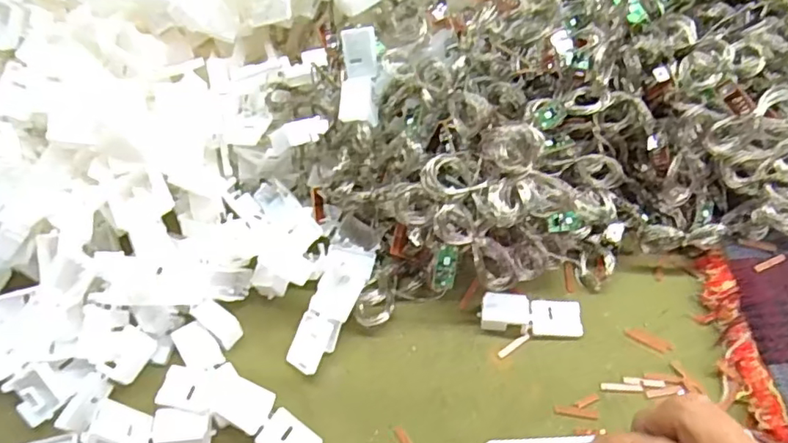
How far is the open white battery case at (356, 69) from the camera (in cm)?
31.2
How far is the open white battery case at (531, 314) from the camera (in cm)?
30.7
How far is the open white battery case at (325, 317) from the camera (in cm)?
30.0
